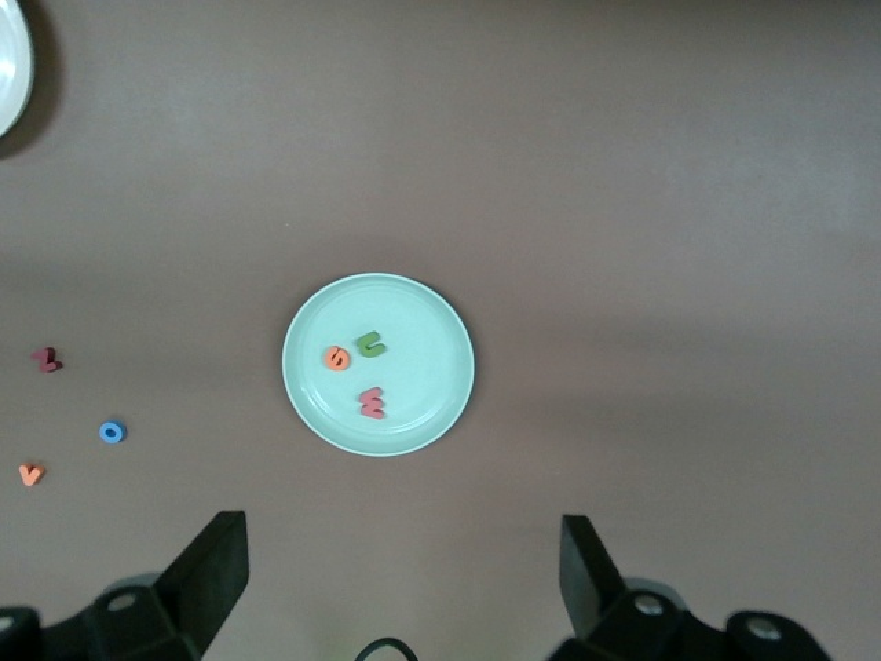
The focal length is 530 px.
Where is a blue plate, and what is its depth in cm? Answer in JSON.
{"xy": [423, 371], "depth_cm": 57.6}
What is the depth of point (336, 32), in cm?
50.3
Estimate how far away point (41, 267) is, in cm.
55.6
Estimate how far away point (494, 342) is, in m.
0.572
